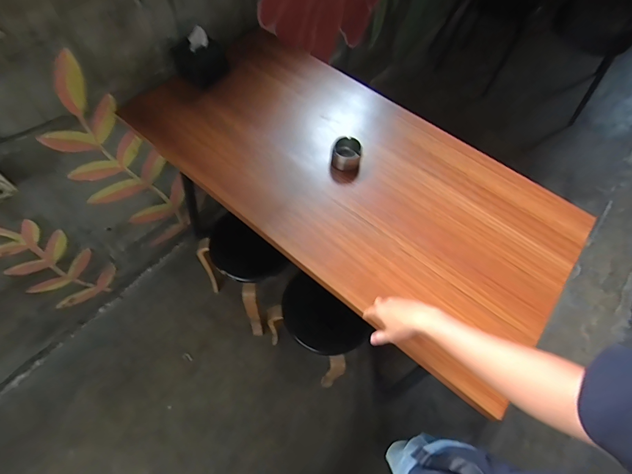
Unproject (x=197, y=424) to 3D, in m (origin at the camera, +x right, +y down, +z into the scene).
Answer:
(-0.446, 0.704, 1.249)

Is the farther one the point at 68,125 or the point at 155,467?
the point at 155,467

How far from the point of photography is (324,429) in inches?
49.72

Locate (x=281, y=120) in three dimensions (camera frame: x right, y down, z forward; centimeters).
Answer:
(-10.1, -34.6, 98.8)

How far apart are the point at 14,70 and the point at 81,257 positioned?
0.652m

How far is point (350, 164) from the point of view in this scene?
34.82 inches

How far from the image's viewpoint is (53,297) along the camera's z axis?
1202 millimetres

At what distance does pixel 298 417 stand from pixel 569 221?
1.120 m

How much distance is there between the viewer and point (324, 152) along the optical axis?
93.2 centimetres

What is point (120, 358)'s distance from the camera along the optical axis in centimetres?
134.3

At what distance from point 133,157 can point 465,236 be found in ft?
3.481

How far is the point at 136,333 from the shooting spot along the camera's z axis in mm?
1399

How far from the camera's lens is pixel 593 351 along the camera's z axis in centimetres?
142.1

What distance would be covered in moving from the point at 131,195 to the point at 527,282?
127.3 cm

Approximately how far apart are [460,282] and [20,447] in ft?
5.134

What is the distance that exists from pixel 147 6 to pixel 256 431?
141.5 cm

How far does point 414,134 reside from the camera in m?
0.965

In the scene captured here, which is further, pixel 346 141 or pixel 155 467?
pixel 155 467

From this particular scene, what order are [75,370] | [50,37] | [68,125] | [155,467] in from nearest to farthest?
[50,37]
[68,125]
[155,467]
[75,370]

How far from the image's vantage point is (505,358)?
0.450 metres

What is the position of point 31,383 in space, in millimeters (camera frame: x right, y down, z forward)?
(-1060, 546, 1238)

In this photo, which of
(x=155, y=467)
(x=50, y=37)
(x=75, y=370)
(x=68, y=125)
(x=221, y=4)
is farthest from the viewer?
(x=75, y=370)

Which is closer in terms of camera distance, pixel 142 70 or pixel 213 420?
pixel 142 70
